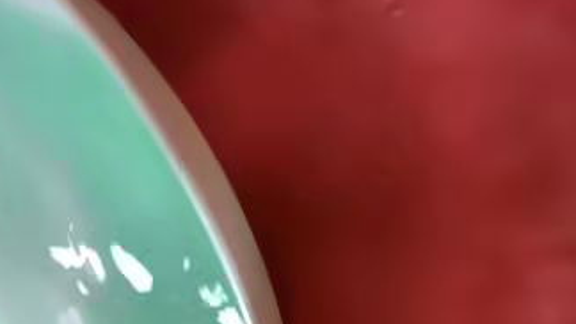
Along the camera's viewing axis, point (244, 25) is 3.6 inches out.
Point (176, 303) lies at roughly 3.9 inches from the camera.
Taking depth into account, point (244, 25) and point (95, 77) are 1.0 inches apart.
The range from the camera to point (25, 246) is 4.4 inches.
